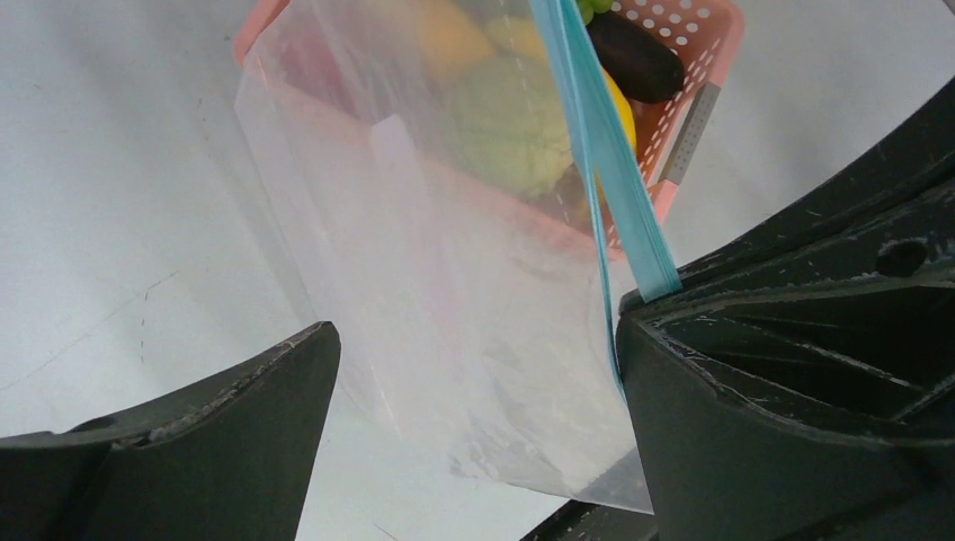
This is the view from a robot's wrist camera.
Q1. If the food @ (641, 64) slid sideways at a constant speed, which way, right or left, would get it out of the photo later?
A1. Left.

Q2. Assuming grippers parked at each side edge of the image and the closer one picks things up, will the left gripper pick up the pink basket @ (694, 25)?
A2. No.

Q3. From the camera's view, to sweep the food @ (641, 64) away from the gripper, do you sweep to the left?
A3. No.

